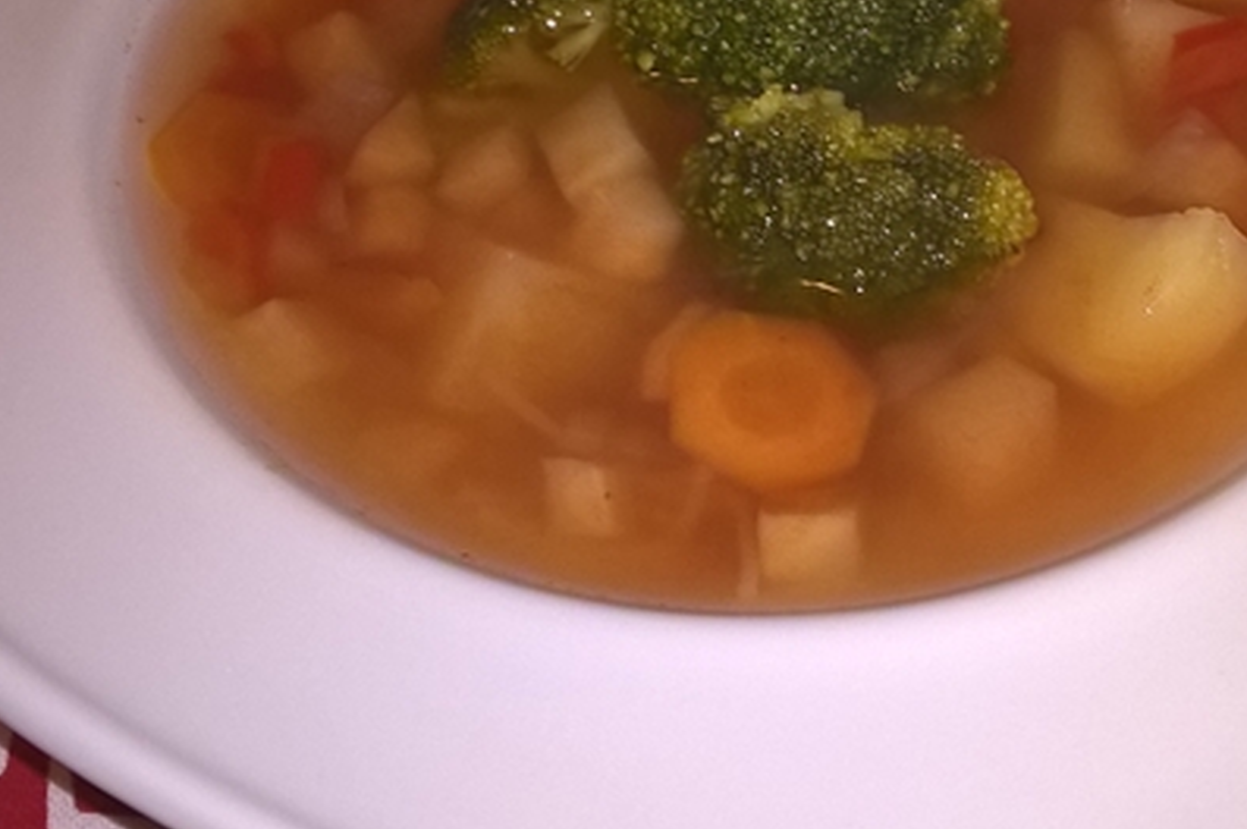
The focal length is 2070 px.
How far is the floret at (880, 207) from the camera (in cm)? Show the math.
Edge pixels: (684, 155), (1018, 254)
Real size ≈ 4.0 cm
Size in the image = √((1018 - 684)² + (254 - 155)²) = 348 px
Distance from the camera = focal length × real size / size in the image = 2070 × 4.0 / 348 = 23.8 cm
